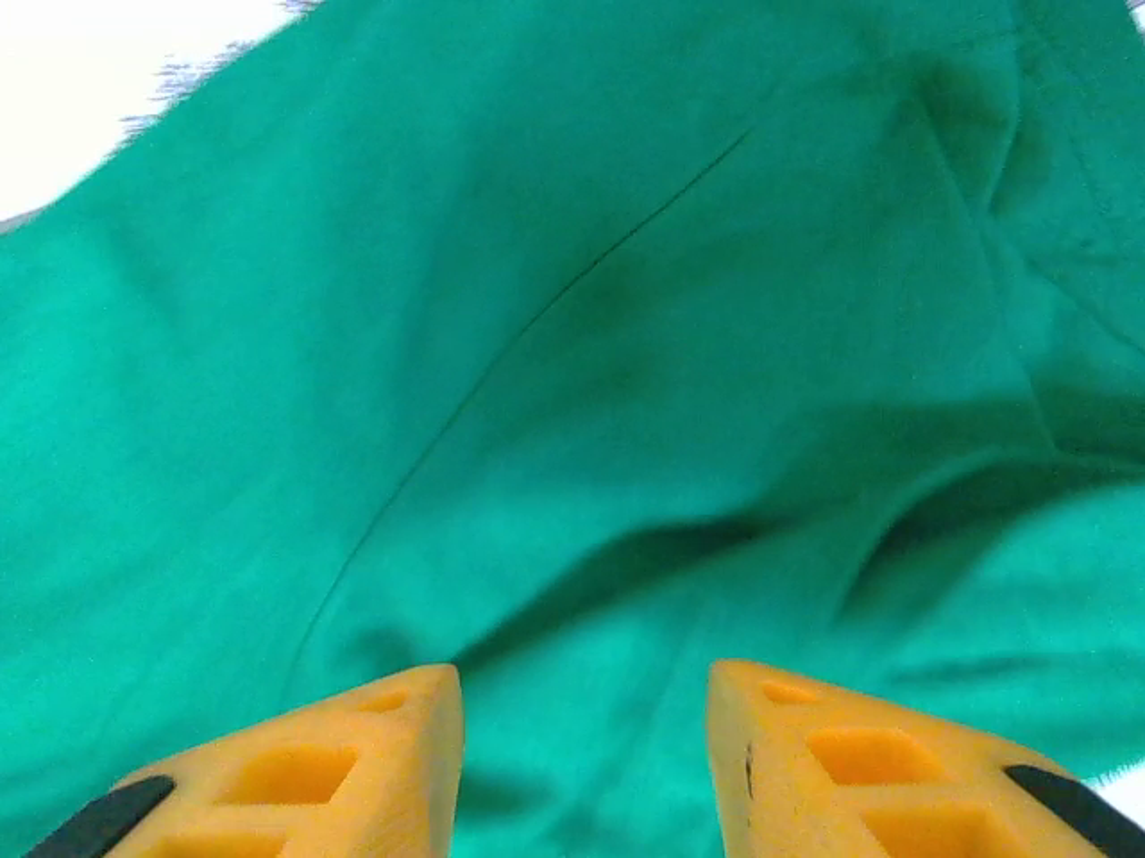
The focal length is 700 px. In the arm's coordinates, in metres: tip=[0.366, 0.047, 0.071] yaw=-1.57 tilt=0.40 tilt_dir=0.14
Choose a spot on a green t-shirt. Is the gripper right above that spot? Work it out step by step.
Green t-shirt: at (585, 349)
Where the gripper would land: (598, 581)
Error right in the image ≈ -0.001 m
Error up in the image ≈ 0.050 m
Image right, in the arm's axes = (cos(yaw), sin(yaw)) = (cos(-1.57), sin(-1.57)) = (0.001, -1.000)
Image up, in the arm's axes = (-sin(yaw), cos(yaw)) = (1.000, 0.001)
Move = error right * image right + error up * image up = -0.001 * (0.001, -1.000) + 0.050 * (1.000, 0.001) = (0.050, 0.001) m
Goal = tip + move = (0.366, 0.047) + (0.050, 0.001) = (0.416, 0.048) m
Length of the move = sqrt(0.050^2 + 0.001^2) = 0.050 m
Lined up (within 0.02 m)? 0.050 >= 0.02, so no
